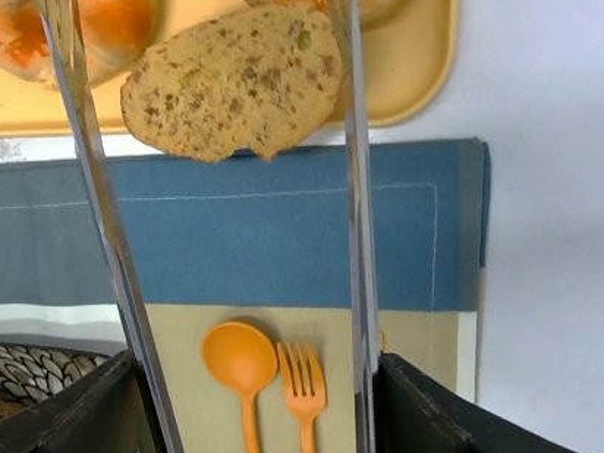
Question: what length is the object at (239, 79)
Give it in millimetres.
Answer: 104

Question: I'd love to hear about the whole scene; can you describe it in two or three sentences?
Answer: Seen from above, a yellow-orange tray holding round, bun-like items sits on a pale surface, and a flat, speckled tan piece that looks like bread overlaps its edge. Below it is a cloth with blue and beige sections, where an orange spoon and fork lie side by side. Two long gripper fingers extend over the scene, and part of a dark, patterned item shows at the lower left.

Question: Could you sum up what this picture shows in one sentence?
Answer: A gripper's two long, clear-looking fingers reach over a table, with a speckled tan bread-like piece near their tips and an orange spoon and fork on a cloth below.

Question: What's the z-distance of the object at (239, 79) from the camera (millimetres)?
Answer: 250

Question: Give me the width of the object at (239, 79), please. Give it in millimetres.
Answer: 57

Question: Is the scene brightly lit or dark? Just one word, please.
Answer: Bright

